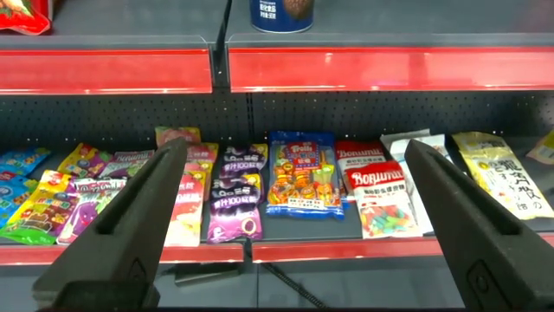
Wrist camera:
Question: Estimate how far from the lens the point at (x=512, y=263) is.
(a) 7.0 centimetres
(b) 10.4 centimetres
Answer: a

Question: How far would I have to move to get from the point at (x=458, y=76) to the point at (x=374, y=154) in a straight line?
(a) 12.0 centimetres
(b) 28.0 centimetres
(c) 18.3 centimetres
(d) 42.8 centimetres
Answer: d

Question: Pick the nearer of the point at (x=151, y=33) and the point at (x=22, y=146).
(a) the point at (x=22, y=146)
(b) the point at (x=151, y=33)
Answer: b

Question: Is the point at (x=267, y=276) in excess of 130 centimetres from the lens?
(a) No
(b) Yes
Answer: a

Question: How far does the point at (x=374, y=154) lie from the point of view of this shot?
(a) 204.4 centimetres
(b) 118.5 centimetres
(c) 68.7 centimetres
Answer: c

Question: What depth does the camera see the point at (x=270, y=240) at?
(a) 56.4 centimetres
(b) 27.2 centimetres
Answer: a

